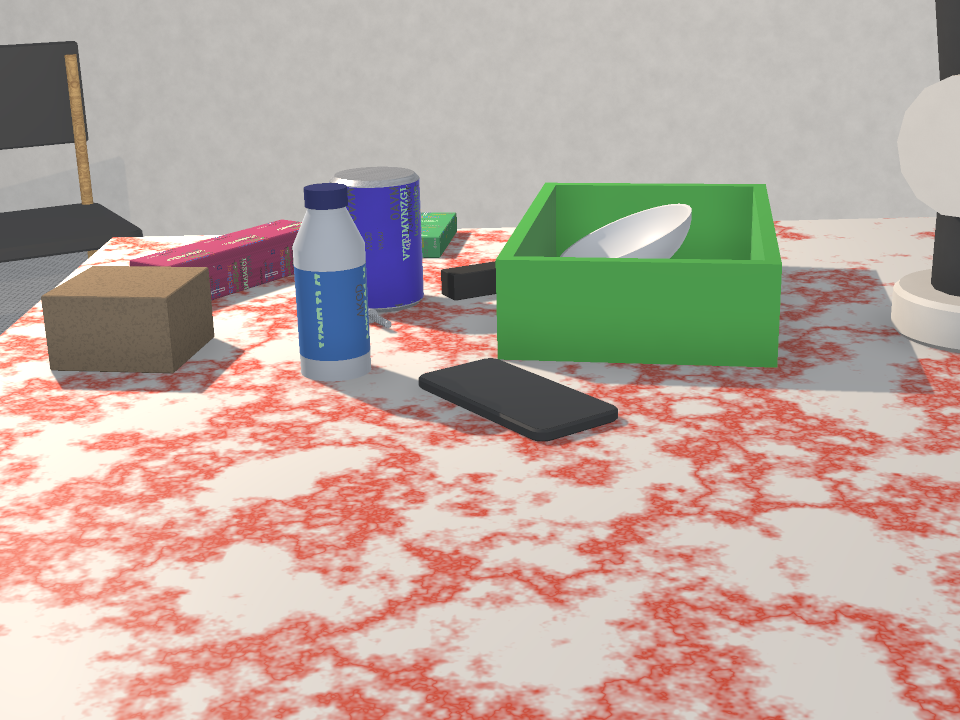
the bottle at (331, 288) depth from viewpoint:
91.1 centimeters
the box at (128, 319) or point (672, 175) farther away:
point (672, 175)
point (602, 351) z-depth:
95.5 centimeters
